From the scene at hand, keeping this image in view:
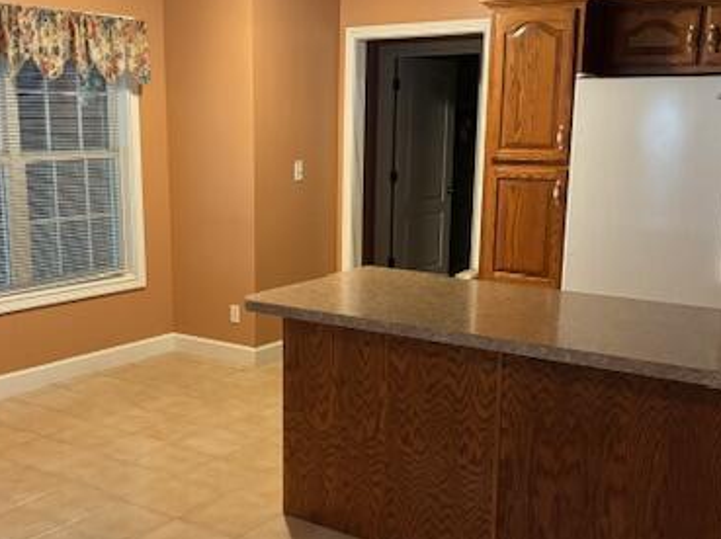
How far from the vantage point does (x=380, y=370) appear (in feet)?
10.3

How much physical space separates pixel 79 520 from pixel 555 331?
193 centimetres

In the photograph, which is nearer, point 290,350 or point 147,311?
point 290,350

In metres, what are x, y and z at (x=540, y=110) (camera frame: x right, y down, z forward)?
(0.91, -0.81, 4.69)

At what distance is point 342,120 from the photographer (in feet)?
19.1

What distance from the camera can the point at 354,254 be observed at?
5940 mm

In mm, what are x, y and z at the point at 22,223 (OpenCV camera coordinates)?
(-1870, -255, 4823)

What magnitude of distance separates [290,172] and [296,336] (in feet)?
7.70

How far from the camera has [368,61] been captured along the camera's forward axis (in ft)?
19.2

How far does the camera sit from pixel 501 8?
476cm

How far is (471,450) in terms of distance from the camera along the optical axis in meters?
2.98

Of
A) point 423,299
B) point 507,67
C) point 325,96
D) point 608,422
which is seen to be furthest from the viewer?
point 325,96

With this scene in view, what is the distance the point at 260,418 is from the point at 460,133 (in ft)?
10.8

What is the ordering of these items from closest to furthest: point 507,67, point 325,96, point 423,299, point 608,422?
point 608,422, point 423,299, point 507,67, point 325,96

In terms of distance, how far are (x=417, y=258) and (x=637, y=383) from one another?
3931 millimetres

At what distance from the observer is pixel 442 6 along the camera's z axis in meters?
5.34

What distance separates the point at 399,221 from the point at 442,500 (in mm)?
3439

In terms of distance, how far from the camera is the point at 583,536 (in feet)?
9.23

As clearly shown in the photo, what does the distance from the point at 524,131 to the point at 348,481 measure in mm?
2284

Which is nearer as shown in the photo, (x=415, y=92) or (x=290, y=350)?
(x=290, y=350)

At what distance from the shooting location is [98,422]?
4430 mm

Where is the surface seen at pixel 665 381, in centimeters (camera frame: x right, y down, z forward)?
(87, 32, 263)

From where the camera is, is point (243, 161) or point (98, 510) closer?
point (98, 510)
